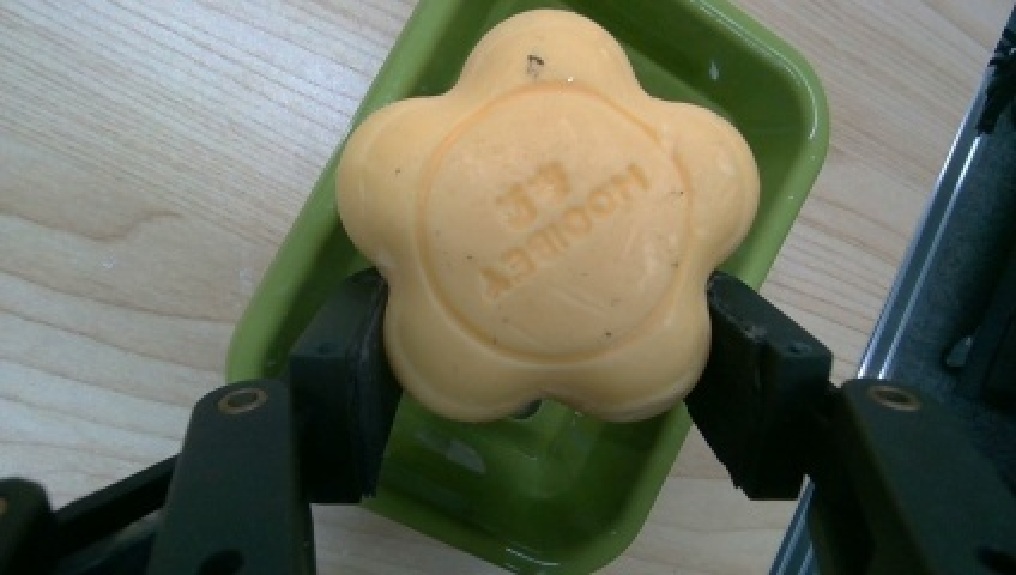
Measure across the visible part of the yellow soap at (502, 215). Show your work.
Actual size ≈ 6.1 cm
Edge pixels: (341, 215), (751, 215)
Size in the image = 751 - 341 = 410 px
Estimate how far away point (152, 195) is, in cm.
12.8
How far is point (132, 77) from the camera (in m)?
0.126
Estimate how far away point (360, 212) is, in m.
0.075
